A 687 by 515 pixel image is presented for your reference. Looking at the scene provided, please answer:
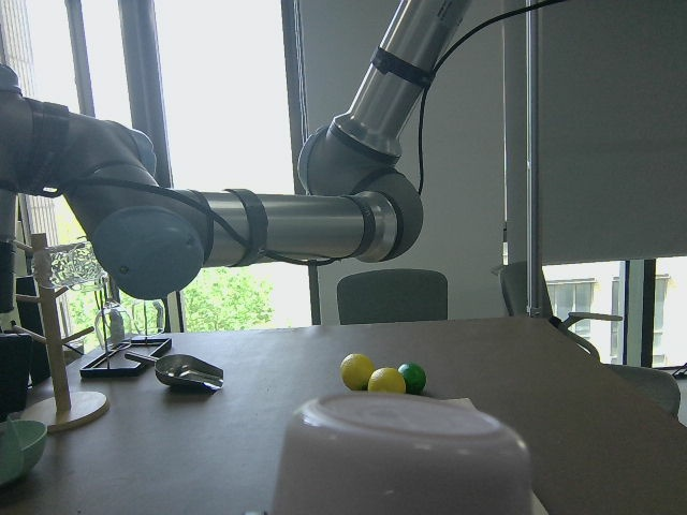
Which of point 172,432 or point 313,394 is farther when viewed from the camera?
point 313,394

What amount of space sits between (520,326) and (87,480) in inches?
39.21

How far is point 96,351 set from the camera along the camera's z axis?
1.27 meters

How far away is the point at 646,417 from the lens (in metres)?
0.77

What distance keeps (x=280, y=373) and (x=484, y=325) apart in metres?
0.55

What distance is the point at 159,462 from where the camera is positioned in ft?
2.45

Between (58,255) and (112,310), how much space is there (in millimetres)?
312

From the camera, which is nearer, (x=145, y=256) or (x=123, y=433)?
(x=145, y=256)

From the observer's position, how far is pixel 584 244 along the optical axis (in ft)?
8.38

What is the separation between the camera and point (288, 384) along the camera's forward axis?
39.66 inches

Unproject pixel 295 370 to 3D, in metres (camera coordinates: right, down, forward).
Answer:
(-0.104, 0.238, 1.078)

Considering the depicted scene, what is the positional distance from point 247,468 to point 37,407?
0.51 metres

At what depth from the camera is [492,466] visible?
0.13m

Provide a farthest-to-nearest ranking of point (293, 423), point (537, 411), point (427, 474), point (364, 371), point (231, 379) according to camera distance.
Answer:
point (231, 379) → point (364, 371) → point (537, 411) → point (293, 423) → point (427, 474)

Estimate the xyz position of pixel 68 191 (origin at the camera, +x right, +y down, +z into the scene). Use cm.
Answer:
(-25.5, -6.4, 46.1)

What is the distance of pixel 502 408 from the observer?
0.84 m

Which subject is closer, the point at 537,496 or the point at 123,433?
the point at 537,496

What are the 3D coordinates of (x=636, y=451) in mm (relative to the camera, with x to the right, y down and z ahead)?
(403, 264, 686)

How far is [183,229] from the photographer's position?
45.9 centimetres

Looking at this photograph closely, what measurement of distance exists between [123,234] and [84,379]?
0.83 metres

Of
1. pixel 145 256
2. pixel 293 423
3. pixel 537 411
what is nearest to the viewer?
pixel 293 423

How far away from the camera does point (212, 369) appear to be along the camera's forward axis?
105.1 cm

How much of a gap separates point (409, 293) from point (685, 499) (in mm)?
1353
